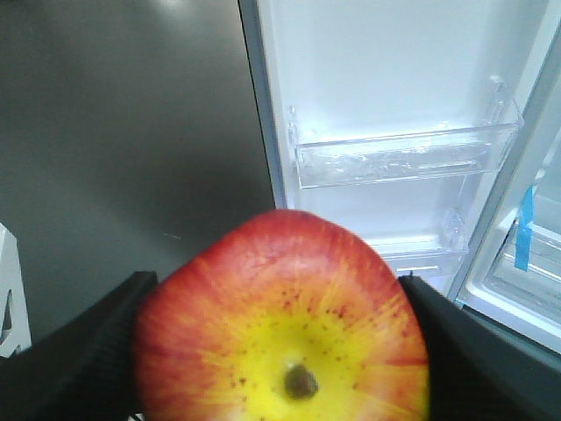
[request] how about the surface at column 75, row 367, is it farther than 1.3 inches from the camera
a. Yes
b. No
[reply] a
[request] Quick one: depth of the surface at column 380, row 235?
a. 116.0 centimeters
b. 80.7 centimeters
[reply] b
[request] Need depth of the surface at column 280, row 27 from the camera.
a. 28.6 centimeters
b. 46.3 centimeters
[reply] b
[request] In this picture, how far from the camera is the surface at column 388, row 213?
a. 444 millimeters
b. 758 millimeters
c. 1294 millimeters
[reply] b
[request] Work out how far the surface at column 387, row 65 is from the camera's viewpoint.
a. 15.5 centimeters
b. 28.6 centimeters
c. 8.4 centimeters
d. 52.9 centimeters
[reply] d
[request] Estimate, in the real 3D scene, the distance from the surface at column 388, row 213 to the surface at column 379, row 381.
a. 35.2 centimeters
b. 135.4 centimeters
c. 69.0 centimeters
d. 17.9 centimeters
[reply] c
